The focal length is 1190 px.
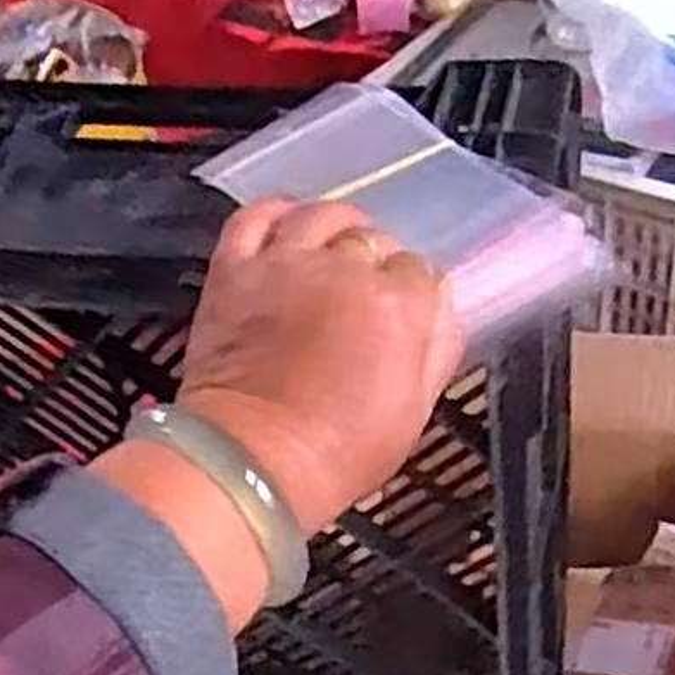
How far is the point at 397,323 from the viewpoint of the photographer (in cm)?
37.3

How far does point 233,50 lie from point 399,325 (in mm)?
1330

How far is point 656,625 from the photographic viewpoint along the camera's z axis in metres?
0.886

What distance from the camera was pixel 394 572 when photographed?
0.597 m

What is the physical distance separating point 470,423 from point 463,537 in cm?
7.9

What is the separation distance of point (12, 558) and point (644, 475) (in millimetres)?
756

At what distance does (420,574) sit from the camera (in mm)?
586

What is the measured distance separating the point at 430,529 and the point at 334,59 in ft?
3.680

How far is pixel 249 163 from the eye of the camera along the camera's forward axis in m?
0.544

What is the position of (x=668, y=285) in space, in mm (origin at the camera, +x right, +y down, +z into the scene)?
(303, -47, 1095)

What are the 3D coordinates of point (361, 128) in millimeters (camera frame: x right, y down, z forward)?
(11, -96, 547)

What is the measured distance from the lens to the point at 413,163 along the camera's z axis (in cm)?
51.6

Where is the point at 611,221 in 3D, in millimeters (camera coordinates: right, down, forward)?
(249, -105, 1086)

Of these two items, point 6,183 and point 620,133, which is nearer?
point 6,183

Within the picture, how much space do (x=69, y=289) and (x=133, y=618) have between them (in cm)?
23.9

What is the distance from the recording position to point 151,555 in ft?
1.072

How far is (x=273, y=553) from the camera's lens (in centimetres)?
36.7

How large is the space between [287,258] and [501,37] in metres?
0.926

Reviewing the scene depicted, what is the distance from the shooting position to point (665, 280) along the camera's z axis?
109.5cm
